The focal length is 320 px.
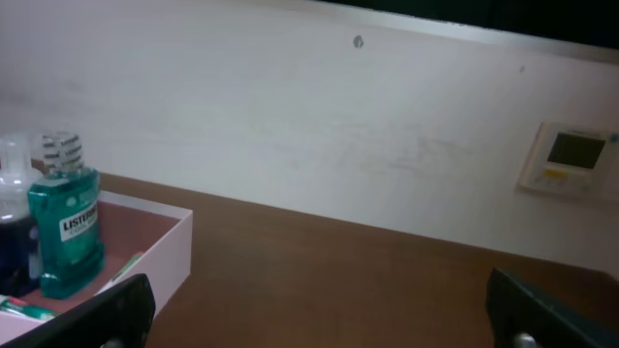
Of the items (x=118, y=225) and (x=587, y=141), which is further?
(x=587, y=141)

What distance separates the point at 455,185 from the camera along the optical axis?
23.64 inches

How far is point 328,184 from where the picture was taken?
633mm

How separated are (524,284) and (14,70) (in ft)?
2.929

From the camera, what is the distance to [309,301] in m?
0.413

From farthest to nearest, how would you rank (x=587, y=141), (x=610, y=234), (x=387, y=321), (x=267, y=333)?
(x=610, y=234), (x=587, y=141), (x=387, y=321), (x=267, y=333)

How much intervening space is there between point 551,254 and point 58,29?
1040 mm

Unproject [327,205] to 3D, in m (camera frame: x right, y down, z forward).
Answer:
(0.037, 0.063, 0.647)

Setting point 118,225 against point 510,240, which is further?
point 510,240

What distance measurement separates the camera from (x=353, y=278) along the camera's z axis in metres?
0.474

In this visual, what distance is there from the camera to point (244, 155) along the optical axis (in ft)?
2.090

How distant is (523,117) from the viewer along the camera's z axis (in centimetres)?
55.0

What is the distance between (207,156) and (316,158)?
0.220 m

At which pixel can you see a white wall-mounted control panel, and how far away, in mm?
(576, 153), 548 mm

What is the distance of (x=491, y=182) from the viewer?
0.591 m

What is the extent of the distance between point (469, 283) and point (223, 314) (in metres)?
0.378

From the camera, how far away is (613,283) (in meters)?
0.584

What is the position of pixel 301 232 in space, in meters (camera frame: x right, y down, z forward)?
(-0.015, 0.104, 0.579)
